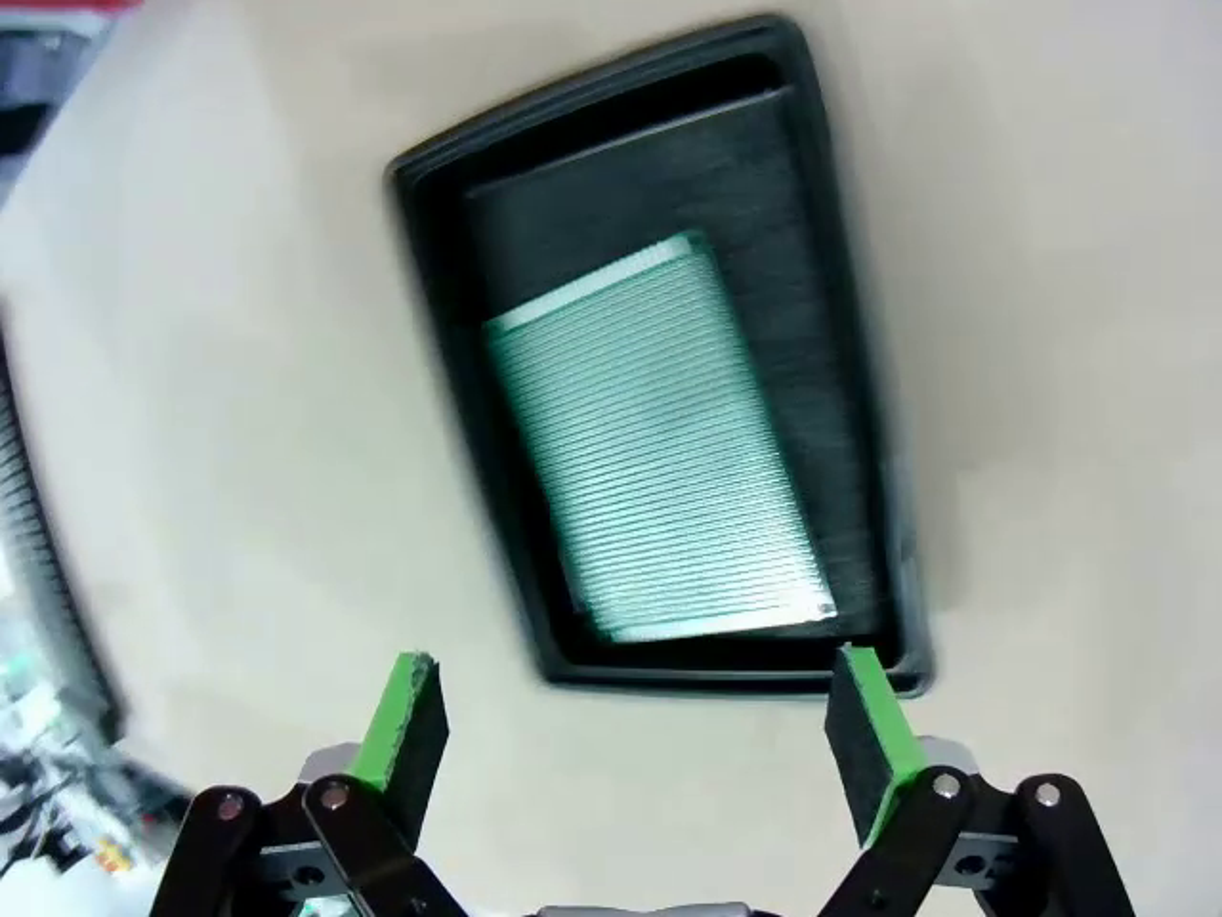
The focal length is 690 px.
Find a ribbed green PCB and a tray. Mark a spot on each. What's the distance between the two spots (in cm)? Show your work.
Ribbed green PCB: at (659, 442), depth ≈ 21.1 cm
Tray: at (466, 365), depth ≈ 21.9 cm
Difference across the image ≈ 6.7 cm
Depth difference = 21.9 − 21.1 = 0.8 cm
Total distance = √(difference across the image² + depth difference²) = √(6.7² + 0.8²) = 6.7 cm
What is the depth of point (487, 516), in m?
0.23
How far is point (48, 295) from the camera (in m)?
0.41
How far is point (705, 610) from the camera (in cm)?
22.0
